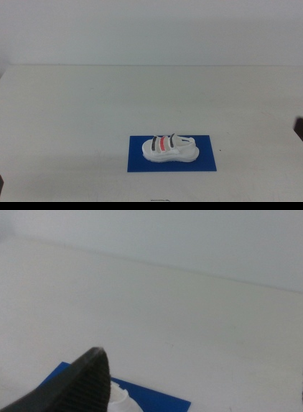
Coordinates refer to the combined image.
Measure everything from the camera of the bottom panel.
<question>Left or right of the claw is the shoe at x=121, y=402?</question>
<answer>left</answer>
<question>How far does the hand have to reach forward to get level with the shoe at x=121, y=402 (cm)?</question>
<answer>19.9 cm</answer>
